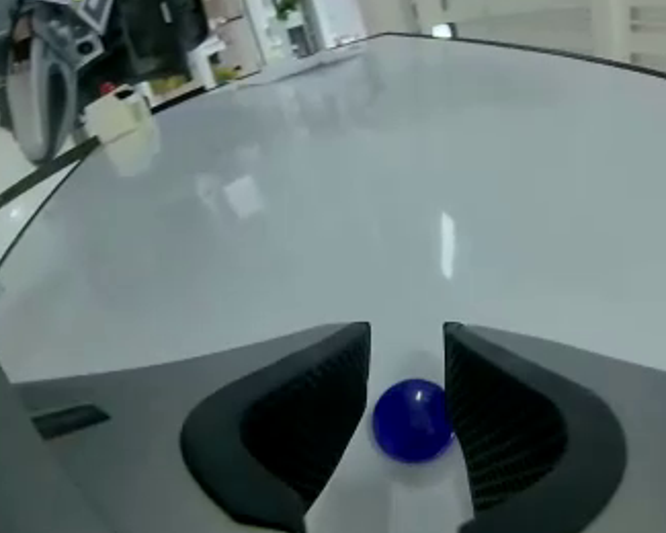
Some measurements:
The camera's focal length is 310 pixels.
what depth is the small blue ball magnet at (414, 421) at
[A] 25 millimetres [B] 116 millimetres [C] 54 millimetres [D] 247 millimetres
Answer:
[B]
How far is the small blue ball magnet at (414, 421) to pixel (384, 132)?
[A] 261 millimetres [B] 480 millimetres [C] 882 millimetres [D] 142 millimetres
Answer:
[A]
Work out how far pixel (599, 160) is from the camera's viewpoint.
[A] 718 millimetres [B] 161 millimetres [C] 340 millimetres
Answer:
[B]
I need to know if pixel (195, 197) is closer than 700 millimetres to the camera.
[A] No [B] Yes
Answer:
[B]
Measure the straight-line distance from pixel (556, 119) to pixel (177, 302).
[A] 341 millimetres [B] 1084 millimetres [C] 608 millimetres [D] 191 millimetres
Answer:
[A]
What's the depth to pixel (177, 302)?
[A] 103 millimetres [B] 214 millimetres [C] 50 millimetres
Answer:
[B]
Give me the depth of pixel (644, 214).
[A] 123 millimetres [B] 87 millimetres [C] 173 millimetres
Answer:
[A]
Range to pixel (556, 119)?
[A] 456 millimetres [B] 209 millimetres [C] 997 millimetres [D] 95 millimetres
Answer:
[B]
